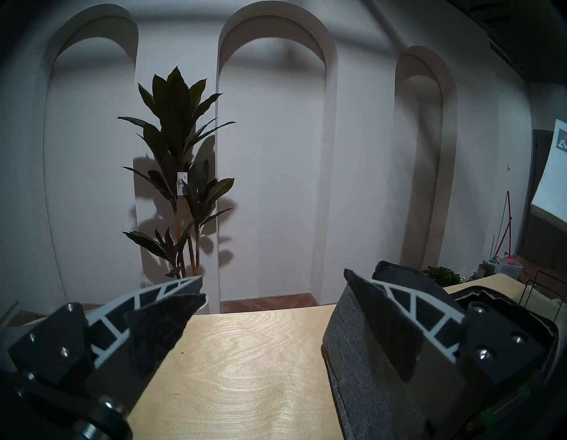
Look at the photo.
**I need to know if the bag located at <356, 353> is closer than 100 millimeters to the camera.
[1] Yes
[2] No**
[2]

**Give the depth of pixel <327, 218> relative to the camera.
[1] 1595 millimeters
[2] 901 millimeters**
[1]

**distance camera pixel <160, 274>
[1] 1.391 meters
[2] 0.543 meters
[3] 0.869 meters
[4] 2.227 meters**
[1]

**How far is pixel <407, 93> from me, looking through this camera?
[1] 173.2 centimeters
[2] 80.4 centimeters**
[1]

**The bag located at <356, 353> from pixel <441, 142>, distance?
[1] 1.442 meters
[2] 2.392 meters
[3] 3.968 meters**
[2]

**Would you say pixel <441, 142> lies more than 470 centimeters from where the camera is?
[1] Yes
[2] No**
[2]

